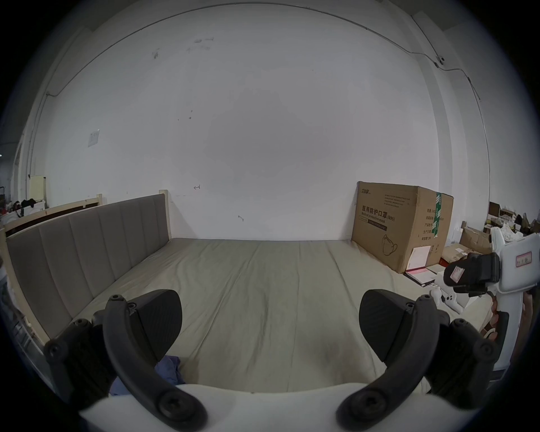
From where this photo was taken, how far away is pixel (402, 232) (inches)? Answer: 27.7
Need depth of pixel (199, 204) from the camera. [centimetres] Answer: 111.9
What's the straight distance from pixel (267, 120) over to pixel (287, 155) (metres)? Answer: 0.300
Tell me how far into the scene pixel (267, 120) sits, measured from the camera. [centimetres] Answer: 102.0
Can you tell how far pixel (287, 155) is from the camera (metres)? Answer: 1.092
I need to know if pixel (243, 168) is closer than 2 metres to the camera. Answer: Yes.
